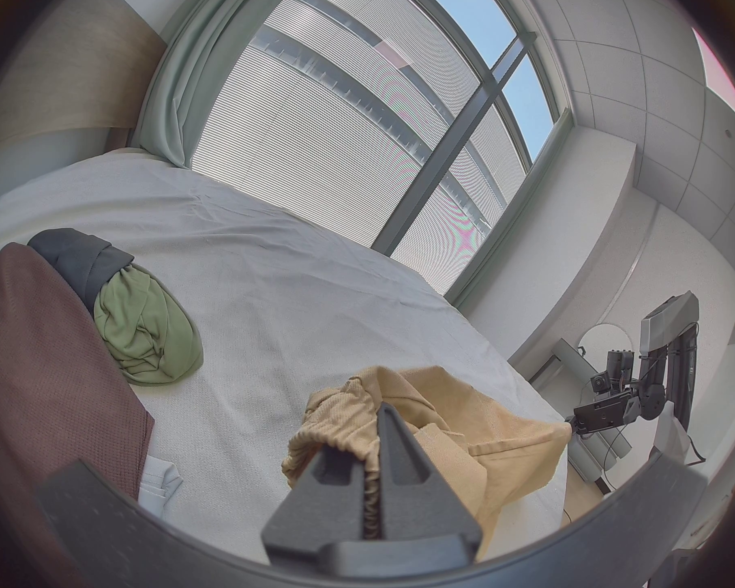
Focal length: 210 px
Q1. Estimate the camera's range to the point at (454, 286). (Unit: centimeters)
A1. I'd estimate 199.4 cm.

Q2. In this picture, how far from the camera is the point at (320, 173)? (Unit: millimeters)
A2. I'd say 1074 mm.

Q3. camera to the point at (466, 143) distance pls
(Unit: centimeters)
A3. I'd estimate 124.5 cm.

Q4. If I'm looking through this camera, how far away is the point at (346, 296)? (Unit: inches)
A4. Maybe 20.8 in.

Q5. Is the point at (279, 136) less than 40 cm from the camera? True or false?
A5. False.

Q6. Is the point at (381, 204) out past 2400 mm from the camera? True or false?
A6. False.

